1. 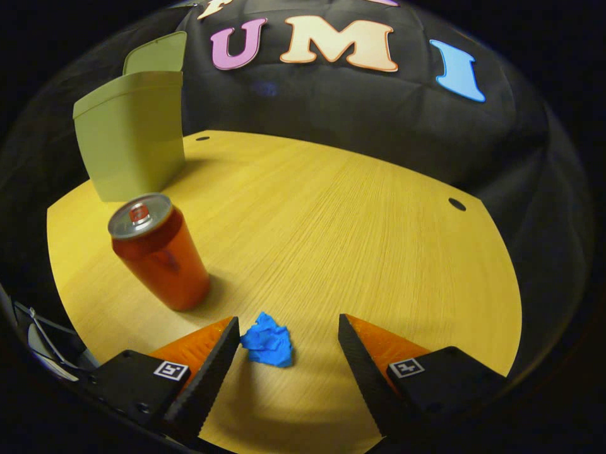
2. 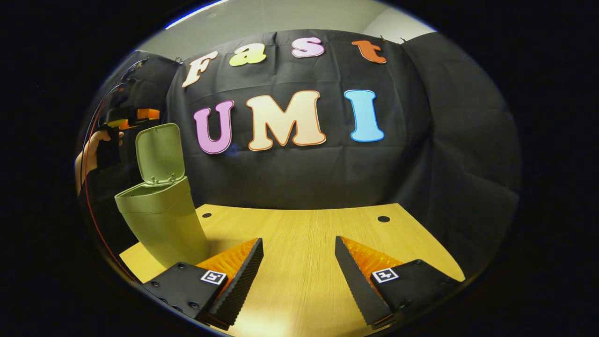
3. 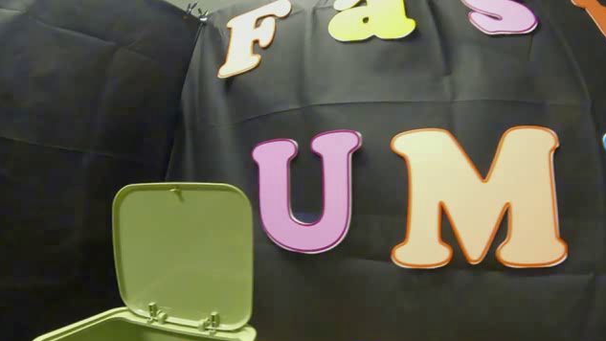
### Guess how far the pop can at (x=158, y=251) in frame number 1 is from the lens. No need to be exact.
Roughly 11 cm from the viewpoint.

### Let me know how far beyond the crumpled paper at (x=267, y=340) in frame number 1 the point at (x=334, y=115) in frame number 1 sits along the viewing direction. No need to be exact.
Something like 41 cm.

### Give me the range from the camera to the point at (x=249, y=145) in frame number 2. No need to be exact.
Roughly 70 cm.

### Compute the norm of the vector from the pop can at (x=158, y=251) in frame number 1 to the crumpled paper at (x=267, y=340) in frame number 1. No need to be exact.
That's roughly 12 cm.

